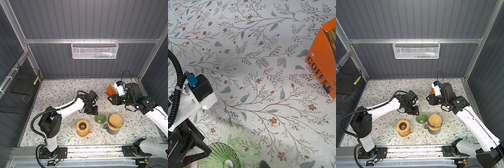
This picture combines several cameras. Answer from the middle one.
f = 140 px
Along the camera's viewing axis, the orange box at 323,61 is 13.0 in out.
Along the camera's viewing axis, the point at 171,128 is 7.2 in out.
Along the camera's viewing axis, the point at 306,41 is 16.7 in out.
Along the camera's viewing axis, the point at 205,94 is 8.5 in out.
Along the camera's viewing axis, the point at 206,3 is 21.6 in out.
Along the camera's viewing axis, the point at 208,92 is 8.5 in out.
